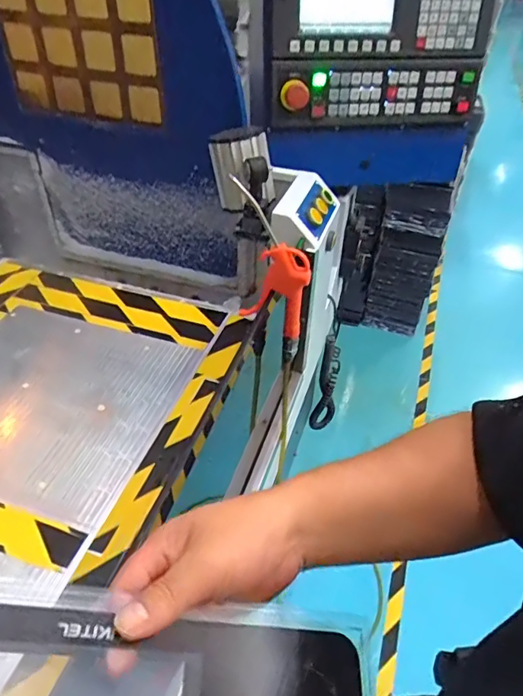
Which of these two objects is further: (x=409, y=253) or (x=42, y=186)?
(x=409, y=253)

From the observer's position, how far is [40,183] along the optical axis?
3.534ft

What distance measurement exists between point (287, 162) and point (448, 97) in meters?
0.326

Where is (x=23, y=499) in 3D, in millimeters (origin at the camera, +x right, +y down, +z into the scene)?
(-265, 168, 551)

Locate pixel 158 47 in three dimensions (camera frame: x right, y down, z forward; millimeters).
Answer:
(-173, -506, 833)

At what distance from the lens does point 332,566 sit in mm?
342

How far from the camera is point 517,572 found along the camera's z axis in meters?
0.318

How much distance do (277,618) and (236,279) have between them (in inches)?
32.34

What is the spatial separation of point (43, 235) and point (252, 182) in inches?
24.61

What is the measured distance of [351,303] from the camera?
6.708 ft

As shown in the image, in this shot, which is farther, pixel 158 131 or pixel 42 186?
pixel 42 186

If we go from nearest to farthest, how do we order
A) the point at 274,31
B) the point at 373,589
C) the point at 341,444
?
the point at 373,589 < the point at 274,31 < the point at 341,444

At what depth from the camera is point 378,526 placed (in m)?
0.345

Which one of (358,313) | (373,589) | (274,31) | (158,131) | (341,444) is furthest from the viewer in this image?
(358,313)

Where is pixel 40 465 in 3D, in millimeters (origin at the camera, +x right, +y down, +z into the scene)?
(-261, 139, 584)

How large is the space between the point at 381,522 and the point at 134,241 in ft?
3.016

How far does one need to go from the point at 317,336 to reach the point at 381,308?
0.959 meters

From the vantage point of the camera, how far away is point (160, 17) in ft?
2.612

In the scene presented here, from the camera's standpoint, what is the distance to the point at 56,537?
52.0 centimetres

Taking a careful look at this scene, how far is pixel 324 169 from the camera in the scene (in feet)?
3.508

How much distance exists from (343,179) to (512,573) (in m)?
0.923

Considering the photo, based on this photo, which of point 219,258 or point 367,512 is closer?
point 367,512

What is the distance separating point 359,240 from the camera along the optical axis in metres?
1.080
